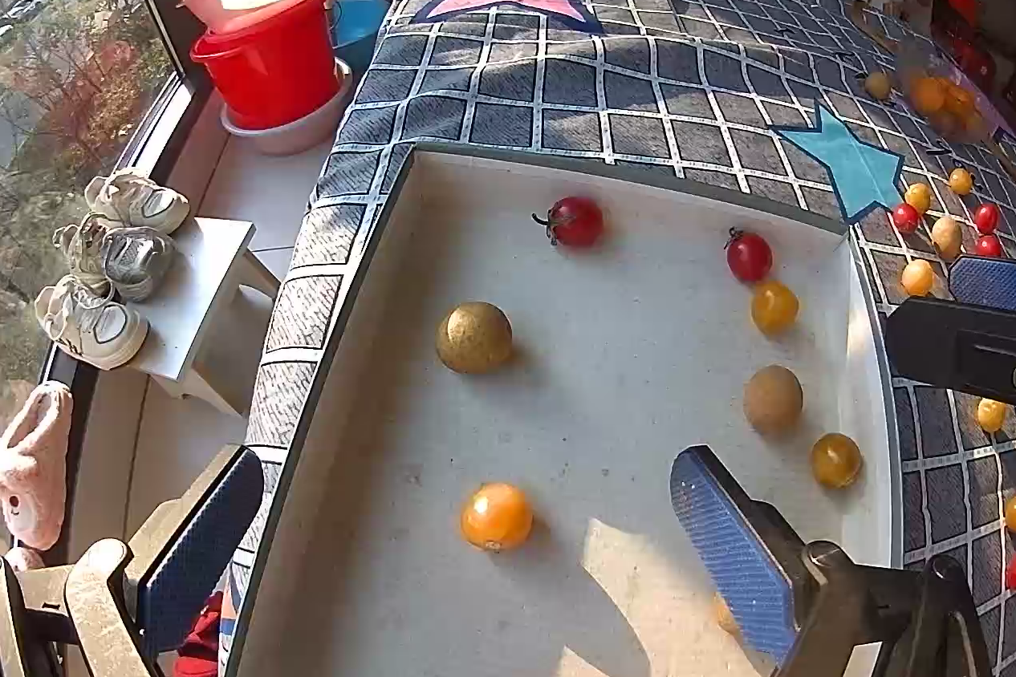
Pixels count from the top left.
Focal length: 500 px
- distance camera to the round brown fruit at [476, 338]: 6.7 inches
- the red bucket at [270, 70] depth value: 35.8 inches
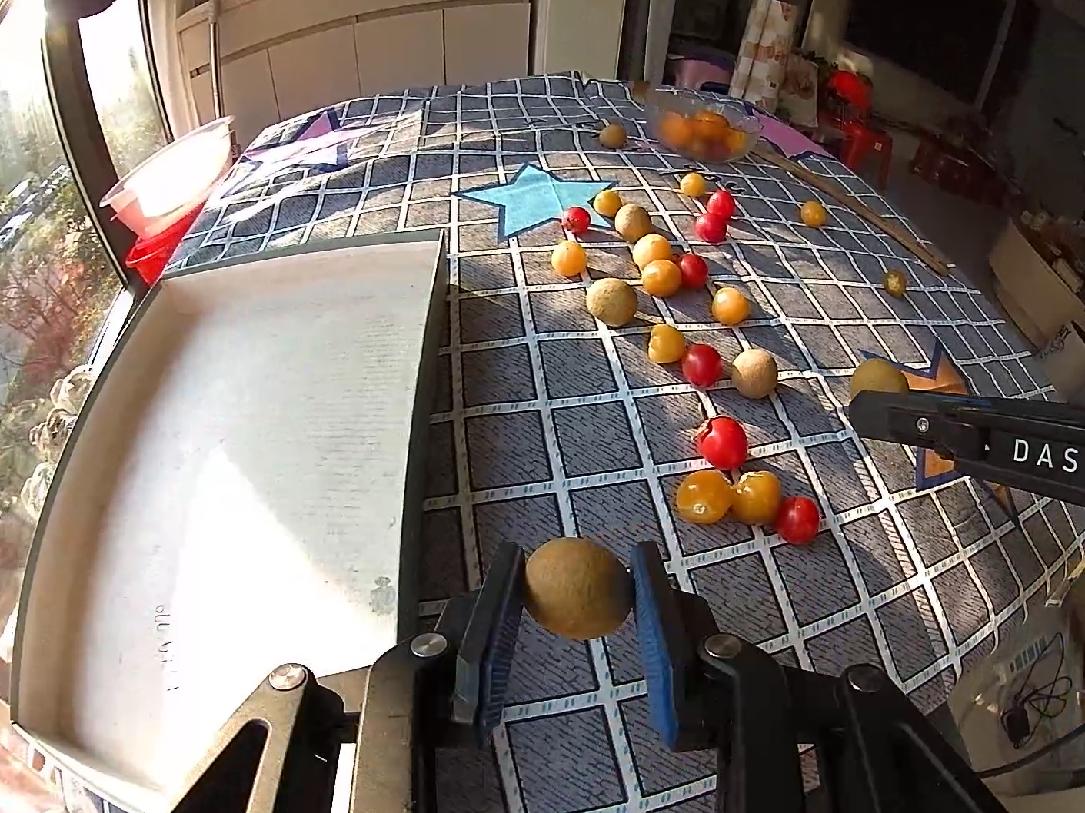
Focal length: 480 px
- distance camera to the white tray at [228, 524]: 6.4 inches
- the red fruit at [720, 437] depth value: 7.7 inches
